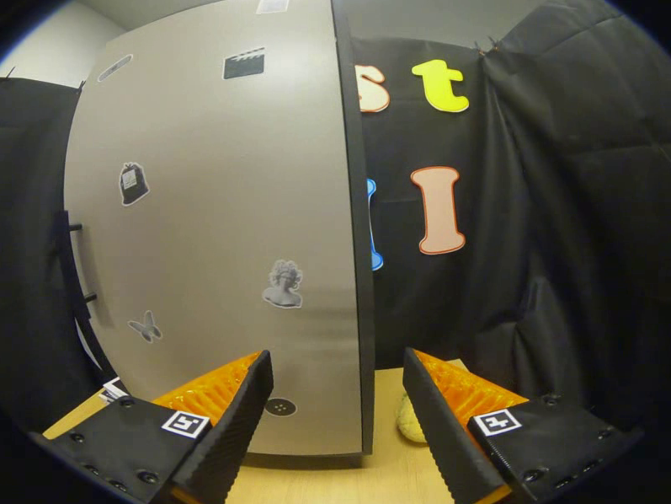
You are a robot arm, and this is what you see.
<question>Quick one: depth of the cabinet door at (218, 219)?
A) 23.4cm
B) 95.8cm
C) 47.4cm</question>
<answer>A) 23.4cm</answer>
<question>How far into the scene is the surface at (317, 164), counting from the camera?
A) 7.4cm
B) 22.8cm
C) 10.8cm
D) 15.7cm</question>
<answer>B) 22.8cm</answer>
<question>Depth to the surface at (367, 94), please.
A) 557.5cm
B) 69.3cm
C) 138.9cm
D) 278.2cm</question>
<answer>B) 69.3cm</answer>
